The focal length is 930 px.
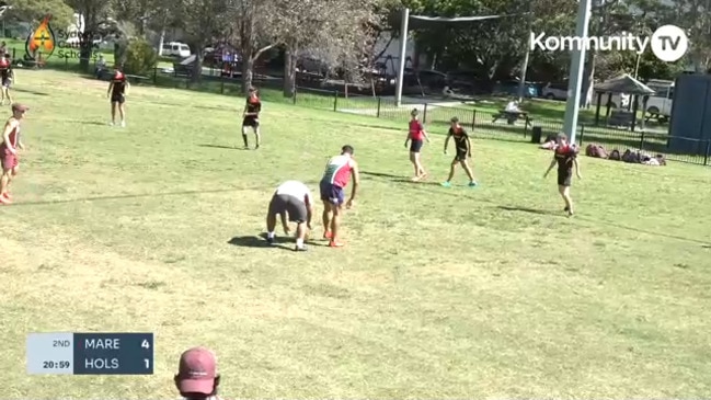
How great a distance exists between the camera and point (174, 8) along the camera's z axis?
48.3 m

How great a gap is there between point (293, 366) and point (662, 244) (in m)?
9.20

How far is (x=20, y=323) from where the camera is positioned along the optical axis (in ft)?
27.1

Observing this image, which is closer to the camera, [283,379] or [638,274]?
[283,379]

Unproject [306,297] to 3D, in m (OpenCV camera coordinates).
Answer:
(-0.53, 1.05, 9.95)

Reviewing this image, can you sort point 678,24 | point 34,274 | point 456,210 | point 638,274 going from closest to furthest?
point 34,274, point 638,274, point 456,210, point 678,24

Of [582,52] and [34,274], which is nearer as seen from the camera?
[34,274]

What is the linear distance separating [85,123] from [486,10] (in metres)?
49.8

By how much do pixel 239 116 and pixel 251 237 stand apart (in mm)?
20297

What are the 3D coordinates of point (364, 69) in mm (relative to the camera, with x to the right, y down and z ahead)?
(507, -7548, 53562)

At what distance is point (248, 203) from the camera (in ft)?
51.5

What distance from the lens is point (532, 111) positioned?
60219mm

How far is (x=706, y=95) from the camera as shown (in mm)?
35312

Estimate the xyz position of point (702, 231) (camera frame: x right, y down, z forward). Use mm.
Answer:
(6305, 577, 16797)

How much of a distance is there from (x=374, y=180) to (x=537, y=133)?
629 inches

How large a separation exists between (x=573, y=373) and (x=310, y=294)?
10.5ft

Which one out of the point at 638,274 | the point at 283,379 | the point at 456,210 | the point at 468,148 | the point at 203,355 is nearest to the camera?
the point at 203,355

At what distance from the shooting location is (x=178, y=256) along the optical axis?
11.4 metres

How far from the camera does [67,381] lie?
6945 mm

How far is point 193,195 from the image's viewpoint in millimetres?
15977

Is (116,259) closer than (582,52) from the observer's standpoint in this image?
Yes

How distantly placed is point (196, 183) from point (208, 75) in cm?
4337

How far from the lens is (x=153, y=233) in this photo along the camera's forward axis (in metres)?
12.6
